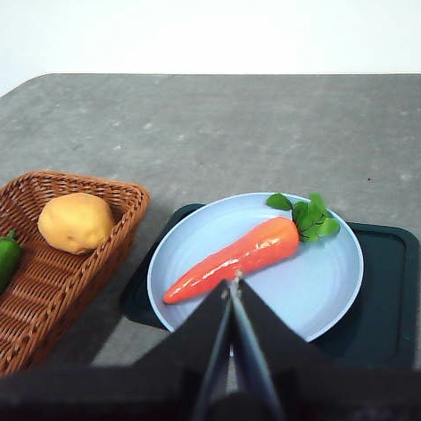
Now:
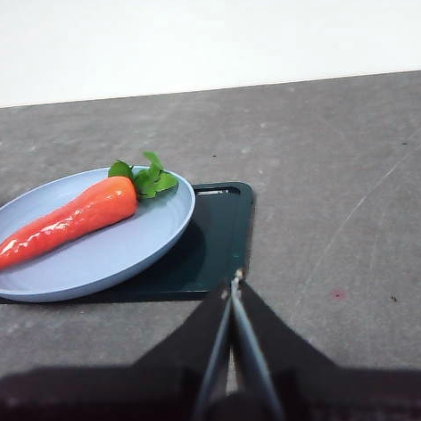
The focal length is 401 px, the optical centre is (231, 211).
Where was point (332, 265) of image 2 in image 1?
out of view
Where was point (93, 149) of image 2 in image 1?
[239, 147]
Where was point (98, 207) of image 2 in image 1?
[265, 251]
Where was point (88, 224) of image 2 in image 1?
[255, 265]
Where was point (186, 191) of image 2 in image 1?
[349, 239]
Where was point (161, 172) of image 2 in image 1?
[324, 216]
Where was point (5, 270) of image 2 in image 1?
[182, 301]
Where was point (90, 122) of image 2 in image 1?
[232, 108]
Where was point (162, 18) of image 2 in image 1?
out of view
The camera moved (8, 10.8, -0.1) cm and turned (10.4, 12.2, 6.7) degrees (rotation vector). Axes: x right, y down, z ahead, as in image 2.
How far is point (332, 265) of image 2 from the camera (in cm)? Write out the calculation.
Same point in image 1: out of view, so can't triangulate
Depth by eye ≈ 31.2 cm
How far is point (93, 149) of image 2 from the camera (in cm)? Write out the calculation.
Same point in image 1: (239, 147)
Lens distortion: small
With the camera's turn undone = (239, 147) rotated by (-10.4, -12.2, -6.7) degrees = (150, 224)
Disparity in y = 224 - 149 = 75 px
Pixels from centre = 224 - 211 = 13 px
Depth = (focal length × move down - pixels from centre × move ahead) / disparity = (401 × 10.8 - 13 × (-0.1)) / 75 = (4330.8 - (-1.3)) / 75 = 4332.1 / 75 = 57.8 cm
